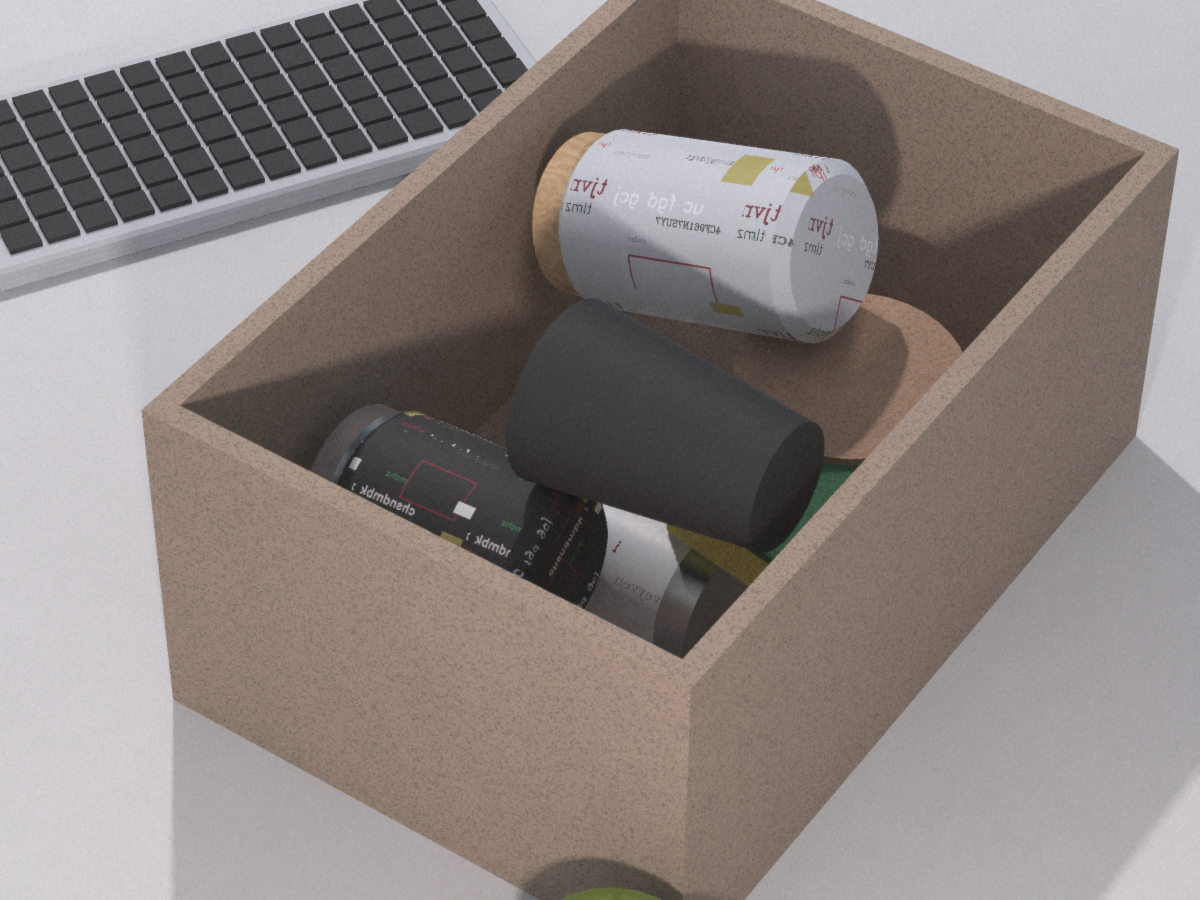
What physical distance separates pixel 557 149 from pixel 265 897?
368mm

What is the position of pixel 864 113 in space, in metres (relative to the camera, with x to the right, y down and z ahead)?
(0.119, -0.152, 1.650)

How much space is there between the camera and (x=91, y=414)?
1.69m

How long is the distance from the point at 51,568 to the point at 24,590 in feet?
0.06

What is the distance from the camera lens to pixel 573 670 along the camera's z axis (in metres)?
1.38

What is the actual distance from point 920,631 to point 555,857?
0.19 m

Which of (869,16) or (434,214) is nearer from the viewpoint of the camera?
(434,214)

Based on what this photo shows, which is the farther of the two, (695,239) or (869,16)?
(869,16)

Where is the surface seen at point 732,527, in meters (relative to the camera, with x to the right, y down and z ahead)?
(0.052, 0.030, 1.430)

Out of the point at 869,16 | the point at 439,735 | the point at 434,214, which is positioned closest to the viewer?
the point at 439,735

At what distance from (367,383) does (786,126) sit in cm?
24.8

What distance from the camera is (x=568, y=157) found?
1593 millimetres

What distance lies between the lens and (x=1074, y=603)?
5.276 ft

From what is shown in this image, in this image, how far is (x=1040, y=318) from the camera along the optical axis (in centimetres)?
150.3

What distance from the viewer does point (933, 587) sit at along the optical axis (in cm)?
152.8

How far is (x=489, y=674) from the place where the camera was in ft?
4.63

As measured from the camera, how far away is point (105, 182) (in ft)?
5.85

